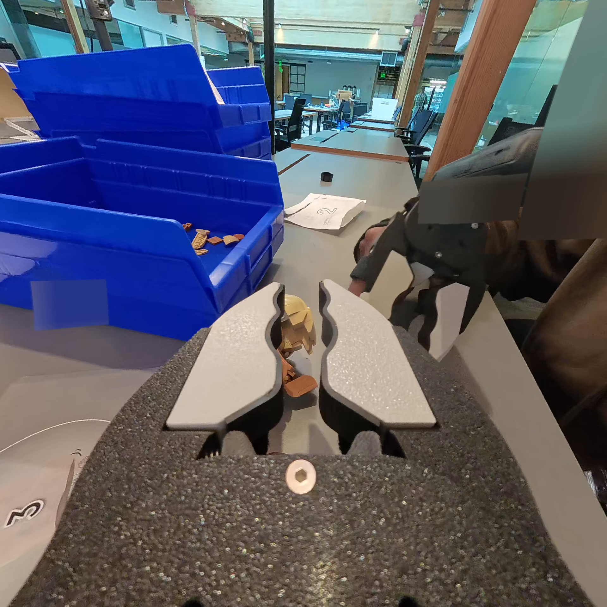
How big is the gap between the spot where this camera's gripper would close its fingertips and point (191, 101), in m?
0.31

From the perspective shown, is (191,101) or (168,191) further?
(168,191)

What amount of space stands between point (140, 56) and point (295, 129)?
14.325ft

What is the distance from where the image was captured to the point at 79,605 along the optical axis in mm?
36

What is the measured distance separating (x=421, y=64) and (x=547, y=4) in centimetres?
169.0

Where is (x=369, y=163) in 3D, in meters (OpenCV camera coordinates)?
(0.370, -0.783, 1.423)

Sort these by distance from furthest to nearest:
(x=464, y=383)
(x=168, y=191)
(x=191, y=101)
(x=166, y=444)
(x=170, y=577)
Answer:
(x=168, y=191), (x=191, y=101), (x=464, y=383), (x=166, y=444), (x=170, y=577)

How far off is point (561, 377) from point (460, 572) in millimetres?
319

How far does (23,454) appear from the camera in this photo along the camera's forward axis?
0.16 metres

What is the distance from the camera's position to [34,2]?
14.000 ft

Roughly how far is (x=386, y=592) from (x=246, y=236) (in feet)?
0.86

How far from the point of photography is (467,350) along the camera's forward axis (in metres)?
0.27

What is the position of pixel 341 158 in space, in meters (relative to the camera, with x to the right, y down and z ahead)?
(0.221, -0.838, 1.476)

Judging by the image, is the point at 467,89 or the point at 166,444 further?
the point at 467,89

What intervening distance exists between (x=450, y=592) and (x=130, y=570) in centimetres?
4.8

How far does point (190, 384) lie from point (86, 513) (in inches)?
1.22

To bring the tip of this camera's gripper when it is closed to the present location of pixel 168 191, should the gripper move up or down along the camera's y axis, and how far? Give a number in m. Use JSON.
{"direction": "up", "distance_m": 0.148}

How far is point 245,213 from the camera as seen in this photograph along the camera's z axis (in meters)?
0.35

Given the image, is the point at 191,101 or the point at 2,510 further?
the point at 191,101

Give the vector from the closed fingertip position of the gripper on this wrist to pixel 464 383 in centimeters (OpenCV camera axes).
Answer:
(14.9, 8.3, 9.1)

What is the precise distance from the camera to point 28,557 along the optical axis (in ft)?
0.39

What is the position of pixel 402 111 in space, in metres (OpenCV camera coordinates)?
(1.849, -3.566, 4.736)

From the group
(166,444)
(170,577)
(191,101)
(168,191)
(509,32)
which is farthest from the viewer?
(509,32)

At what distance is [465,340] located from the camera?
278 mm

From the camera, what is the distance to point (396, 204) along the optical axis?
802 mm

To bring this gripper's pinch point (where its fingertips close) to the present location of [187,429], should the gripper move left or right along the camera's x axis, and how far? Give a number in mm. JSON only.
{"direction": "left", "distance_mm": 28}

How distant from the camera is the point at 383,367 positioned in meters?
0.08
